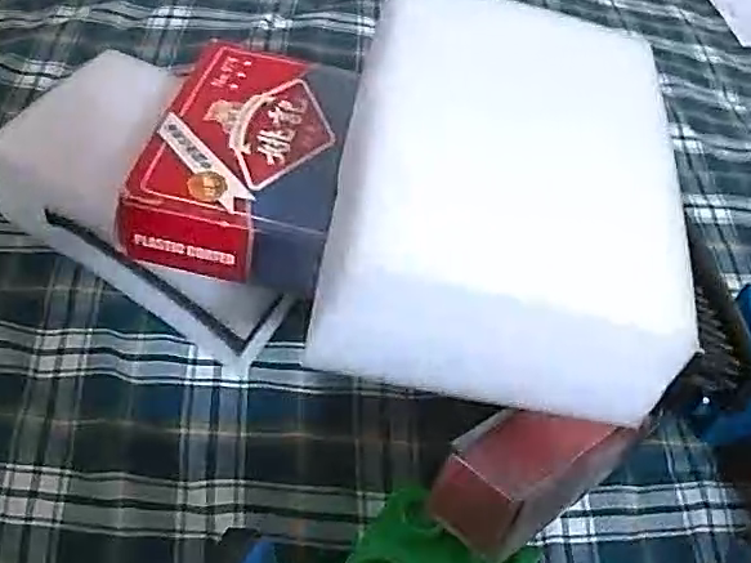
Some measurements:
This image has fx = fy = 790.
Looking at the picture, what's the actual width of the large white foam block at (505, 255)? Report lengths in millimetres. No need to be exact.
=> 59 mm.
Checking: how far is the large white foam block at (505, 255) from my camera right now? Report lengths in millimetres. No need to be exact.
=> 119 mm.
